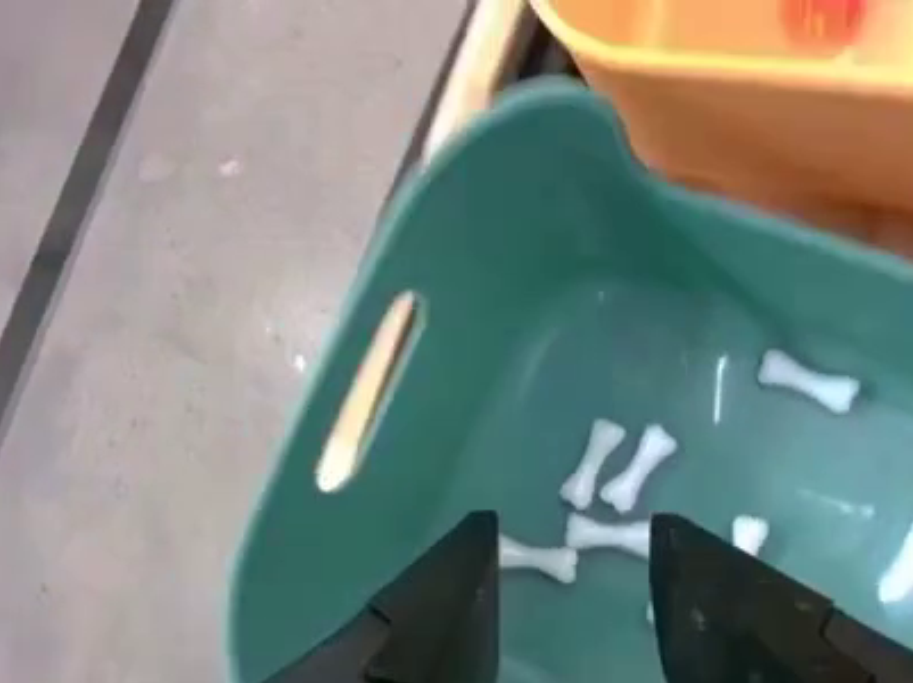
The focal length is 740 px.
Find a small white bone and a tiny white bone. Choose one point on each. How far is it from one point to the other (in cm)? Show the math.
Small white bone: at (829, 388), depth ≈ 19.1 cm
Tiny white bone: at (552, 561), depth ≈ 20.3 cm
Gap in the image plane ≈ 8.6 cm
Depth gap = 20.3 - 19.1 = 1.2 cm
Total distance = √(gap in the image plane² + depth gap²) = √(8.6² + 1.2²) = 8.7 cm
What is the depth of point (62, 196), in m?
1.32
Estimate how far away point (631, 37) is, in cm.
21.2
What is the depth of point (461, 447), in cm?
20.8
